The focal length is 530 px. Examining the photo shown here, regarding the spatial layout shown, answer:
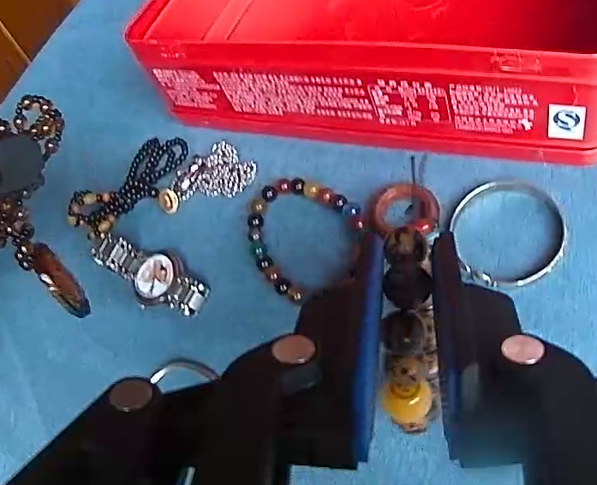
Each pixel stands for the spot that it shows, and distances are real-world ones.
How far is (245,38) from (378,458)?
0.876 ft

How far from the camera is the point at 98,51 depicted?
396 mm

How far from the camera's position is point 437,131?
22.2 centimetres

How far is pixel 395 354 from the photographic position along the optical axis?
11.2 cm

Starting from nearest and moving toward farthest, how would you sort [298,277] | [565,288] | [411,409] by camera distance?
[411,409]
[565,288]
[298,277]

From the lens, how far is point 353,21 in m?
0.301

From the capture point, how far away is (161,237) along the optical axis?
0.274 m

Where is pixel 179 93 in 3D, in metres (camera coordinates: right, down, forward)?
(-0.068, -0.078, 0.278)

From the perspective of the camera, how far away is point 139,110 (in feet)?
1.095

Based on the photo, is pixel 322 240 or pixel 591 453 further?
pixel 322 240

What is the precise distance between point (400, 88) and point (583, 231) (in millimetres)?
97

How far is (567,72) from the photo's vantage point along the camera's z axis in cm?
16.1

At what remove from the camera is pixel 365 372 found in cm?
7.7

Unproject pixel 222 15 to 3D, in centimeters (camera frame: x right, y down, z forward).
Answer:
(-5.5, -14.6, 32.5)

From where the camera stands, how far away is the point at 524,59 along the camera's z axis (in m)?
0.165

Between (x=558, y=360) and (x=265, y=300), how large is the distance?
6.85 inches

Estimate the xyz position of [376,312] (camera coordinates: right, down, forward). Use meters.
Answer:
(0.013, 0.012, 0.090)

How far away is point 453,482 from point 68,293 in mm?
158

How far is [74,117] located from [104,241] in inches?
5.49

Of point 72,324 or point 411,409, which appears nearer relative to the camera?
point 411,409

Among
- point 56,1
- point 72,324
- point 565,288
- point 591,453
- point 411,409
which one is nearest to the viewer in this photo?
point 591,453

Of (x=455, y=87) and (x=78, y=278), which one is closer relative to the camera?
(x=455, y=87)

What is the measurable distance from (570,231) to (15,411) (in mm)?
296
